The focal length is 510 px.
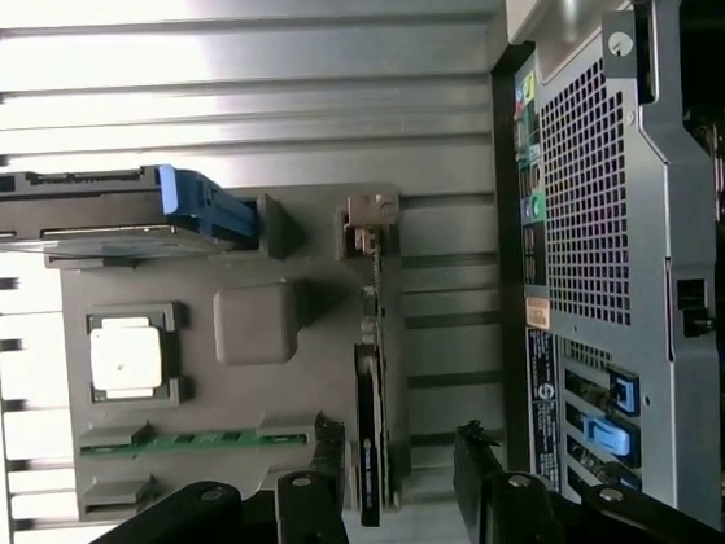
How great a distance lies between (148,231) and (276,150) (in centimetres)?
16.6

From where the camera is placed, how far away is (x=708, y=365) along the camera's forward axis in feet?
0.552

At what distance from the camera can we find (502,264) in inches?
12.63

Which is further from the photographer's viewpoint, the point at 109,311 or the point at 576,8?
the point at 109,311

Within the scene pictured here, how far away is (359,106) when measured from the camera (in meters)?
0.338

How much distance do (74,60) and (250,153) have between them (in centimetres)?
13.1

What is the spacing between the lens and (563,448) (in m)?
0.314

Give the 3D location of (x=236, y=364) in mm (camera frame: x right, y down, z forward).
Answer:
(-47, 35, 194)

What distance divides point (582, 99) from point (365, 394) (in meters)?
0.174

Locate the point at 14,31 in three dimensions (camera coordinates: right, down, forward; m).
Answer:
(-0.227, -0.157, 0.341)

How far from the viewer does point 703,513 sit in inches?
6.62

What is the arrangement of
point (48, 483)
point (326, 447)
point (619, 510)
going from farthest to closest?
1. point (48, 483)
2. point (326, 447)
3. point (619, 510)

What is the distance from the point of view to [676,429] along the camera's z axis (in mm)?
169

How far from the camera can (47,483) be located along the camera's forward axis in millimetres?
340

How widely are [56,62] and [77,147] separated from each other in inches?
2.23

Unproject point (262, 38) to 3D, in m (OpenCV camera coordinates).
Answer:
(-0.065, -0.153, 0.338)

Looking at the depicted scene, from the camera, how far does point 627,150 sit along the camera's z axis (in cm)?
19.1

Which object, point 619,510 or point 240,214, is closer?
point 619,510

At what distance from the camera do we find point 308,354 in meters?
0.332

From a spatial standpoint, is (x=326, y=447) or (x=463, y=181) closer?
(x=326, y=447)

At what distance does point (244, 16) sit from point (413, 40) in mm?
111

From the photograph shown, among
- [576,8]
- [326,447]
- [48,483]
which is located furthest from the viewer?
[48,483]

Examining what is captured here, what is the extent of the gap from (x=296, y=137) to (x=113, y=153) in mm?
120
